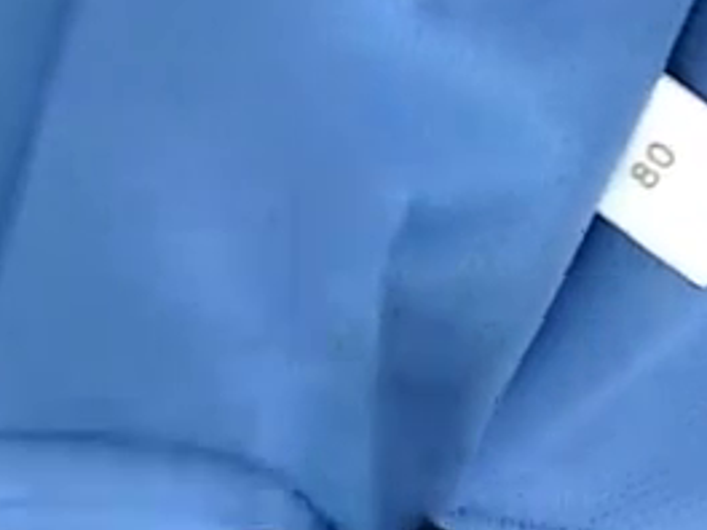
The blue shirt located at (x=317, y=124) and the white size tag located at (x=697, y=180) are 4.0 cm apart.
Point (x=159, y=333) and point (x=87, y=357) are 0.9 cm apart.
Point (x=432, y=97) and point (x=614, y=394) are 4.1 cm apart.
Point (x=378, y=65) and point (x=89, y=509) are 6.2 cm apart.
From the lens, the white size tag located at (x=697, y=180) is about 12.8 cm away.
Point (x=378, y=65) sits 12.3 cm from the camera.
